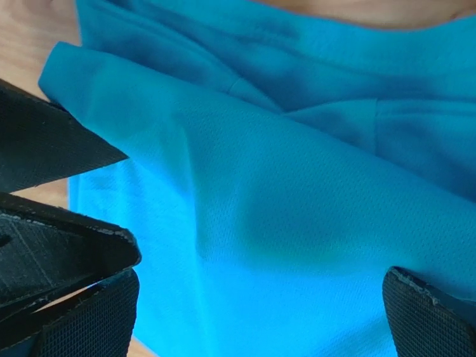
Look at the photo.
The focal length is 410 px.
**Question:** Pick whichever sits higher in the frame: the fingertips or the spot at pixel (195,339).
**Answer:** The fingertips

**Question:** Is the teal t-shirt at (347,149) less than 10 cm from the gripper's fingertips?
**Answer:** Yep

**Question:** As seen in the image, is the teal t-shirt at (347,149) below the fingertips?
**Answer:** Nope

